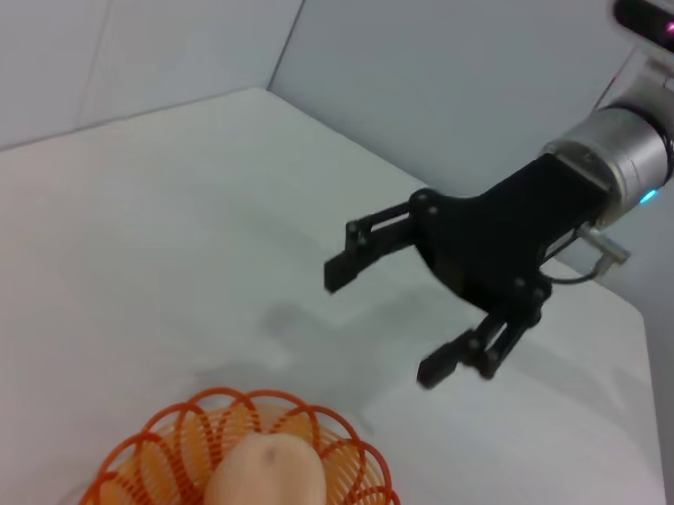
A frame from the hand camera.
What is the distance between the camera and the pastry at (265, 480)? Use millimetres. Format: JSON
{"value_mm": 324}
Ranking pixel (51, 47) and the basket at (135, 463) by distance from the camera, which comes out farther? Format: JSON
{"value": "pixel (51, 47)"}
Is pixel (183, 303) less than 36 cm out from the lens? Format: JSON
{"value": false}
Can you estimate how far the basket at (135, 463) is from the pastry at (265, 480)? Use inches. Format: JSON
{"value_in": 2.4}
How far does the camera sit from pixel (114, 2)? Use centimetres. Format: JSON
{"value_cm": 56.1}
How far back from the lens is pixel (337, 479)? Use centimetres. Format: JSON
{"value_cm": 37.3}
